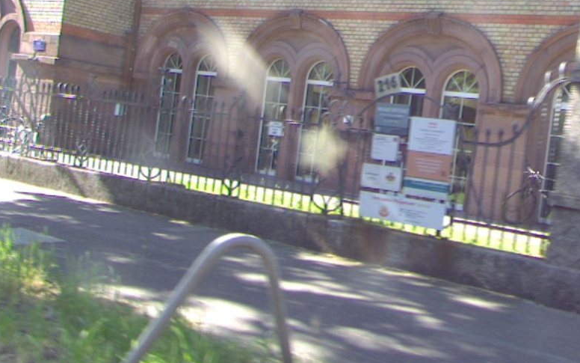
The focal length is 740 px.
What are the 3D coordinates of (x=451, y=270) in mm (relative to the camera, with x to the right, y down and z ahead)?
(1534, 818, 6891)

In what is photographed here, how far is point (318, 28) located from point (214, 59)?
3169 mm

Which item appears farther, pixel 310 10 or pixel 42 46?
pixel 42 46

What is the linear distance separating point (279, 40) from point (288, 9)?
2.29 ft

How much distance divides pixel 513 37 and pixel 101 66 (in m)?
10.5

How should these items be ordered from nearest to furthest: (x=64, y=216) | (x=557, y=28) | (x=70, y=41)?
(x=64, y=216), (x=557, y=28), (x=70, y=41)

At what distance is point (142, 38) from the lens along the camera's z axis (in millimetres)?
19300

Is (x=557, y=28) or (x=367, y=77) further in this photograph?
(x=367, y=77)

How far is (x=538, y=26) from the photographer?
12506 mm

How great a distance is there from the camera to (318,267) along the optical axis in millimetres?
7191

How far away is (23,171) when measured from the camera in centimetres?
1142

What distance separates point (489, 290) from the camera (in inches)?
262

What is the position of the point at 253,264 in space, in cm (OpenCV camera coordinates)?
(-32, 75, 710)

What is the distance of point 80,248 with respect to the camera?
722 cm

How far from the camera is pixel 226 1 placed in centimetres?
1745

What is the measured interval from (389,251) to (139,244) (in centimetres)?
247

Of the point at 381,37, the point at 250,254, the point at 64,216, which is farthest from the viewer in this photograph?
the point at 381,37

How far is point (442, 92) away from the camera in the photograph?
1413cm

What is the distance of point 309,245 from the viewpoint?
801cm

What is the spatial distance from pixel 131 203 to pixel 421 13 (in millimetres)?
7043

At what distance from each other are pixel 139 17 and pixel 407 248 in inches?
546

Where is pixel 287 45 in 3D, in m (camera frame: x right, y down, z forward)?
(-0.01, -2.89, 16.44)
